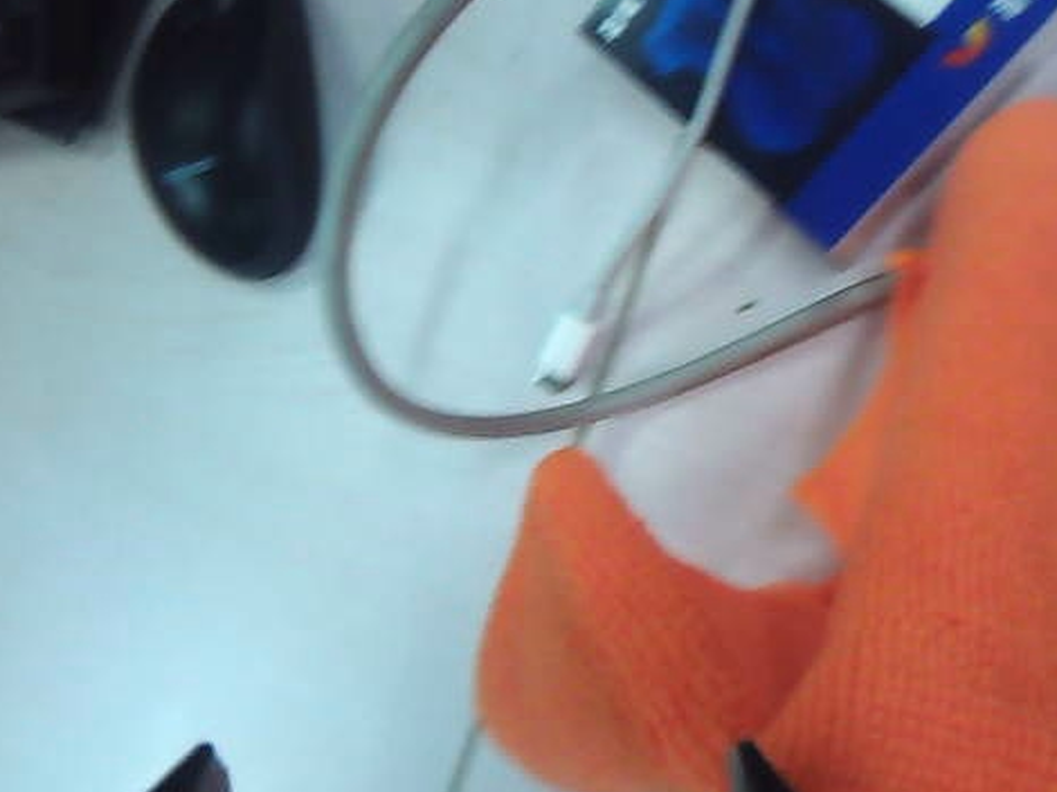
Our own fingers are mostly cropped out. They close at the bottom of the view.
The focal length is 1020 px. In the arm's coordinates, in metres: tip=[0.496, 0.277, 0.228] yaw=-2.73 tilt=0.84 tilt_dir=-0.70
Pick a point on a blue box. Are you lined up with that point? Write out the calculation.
Blue box: at (830, 46)
Spot straight below the gripper: (662, 696)
Offset right in the image ≈ 0.001 m
Offset up in the image ≈ 0.140 m
Image right, in the arm's axes = (cos(yaw), sin(yaw)) = (cos(-2.73), sin(-2.73)) = (-0.916, -0.400)
Image up, in the arm's axes = (-sin(yaw), cos(yaw)) = (0.400, -0.916)
Move = offset right × image right + offset up × image up = 0.001 × (-0.916, -0.400) + 0.140 × (0.400, -0.916) = (0.055, -0.129) m
New position = tip + move = (0.496, 0.277) + (0.055, -0.129) = (0.551, 0.148) m
Distance to move = √(0.055² + (-0.129)²) = 0.140 m
Lined up (within 0.02 m)? 0.140 ≥ 0.02, so no
